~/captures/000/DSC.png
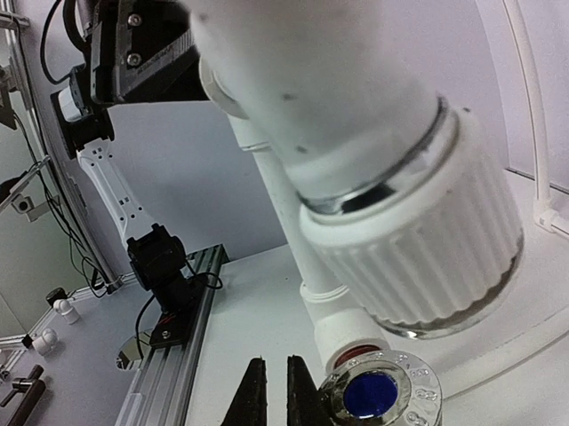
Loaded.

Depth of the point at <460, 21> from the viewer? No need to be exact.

53 centimeters

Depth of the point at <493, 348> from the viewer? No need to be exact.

25 centimeters

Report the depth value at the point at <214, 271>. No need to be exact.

62 centimeters

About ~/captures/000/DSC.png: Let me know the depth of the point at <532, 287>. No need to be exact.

28 centimeters

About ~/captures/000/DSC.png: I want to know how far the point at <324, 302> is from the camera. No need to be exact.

17 centimeters

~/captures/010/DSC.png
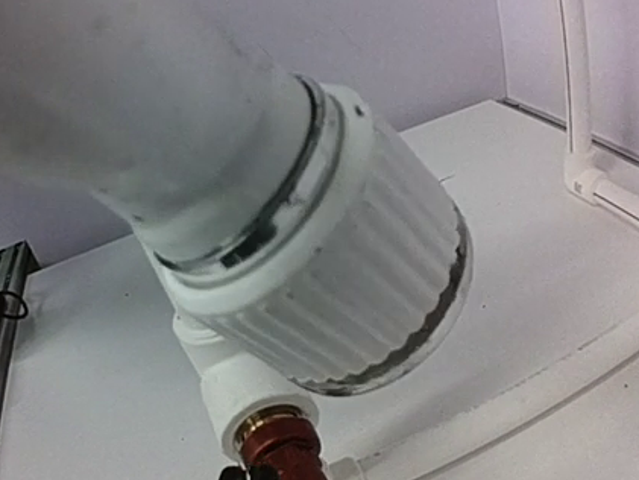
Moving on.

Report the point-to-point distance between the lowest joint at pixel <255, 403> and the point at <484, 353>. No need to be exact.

25 centimeters

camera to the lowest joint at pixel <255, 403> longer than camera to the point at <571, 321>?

nope

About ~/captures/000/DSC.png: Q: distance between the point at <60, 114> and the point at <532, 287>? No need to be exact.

74 centimeters

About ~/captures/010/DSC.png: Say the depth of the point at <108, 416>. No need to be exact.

39 centimeters

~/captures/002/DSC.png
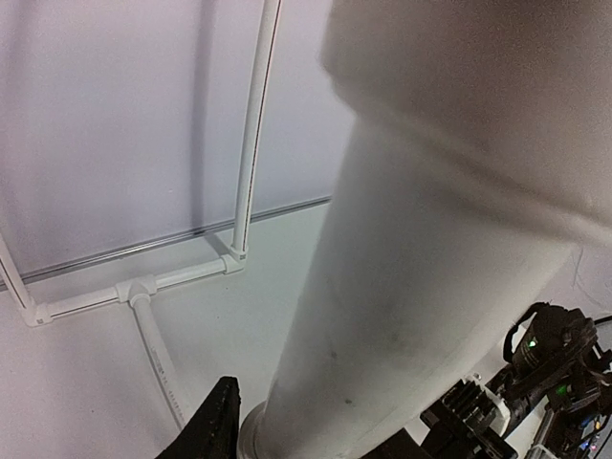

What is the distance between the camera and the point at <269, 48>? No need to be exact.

37 centimeters

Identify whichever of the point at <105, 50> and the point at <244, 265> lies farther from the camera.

the point at <244, 265>

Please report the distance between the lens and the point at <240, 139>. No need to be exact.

63 centimeters

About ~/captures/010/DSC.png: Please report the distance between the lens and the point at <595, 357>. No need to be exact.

32 centimeters

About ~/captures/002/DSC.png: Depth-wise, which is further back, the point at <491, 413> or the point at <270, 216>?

the point at <270, 216>

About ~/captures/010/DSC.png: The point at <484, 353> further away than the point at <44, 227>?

nope

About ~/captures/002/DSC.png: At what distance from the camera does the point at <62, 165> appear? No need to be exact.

44 centimeters

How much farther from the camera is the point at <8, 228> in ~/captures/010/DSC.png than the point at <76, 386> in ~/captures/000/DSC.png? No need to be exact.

24 centimeters

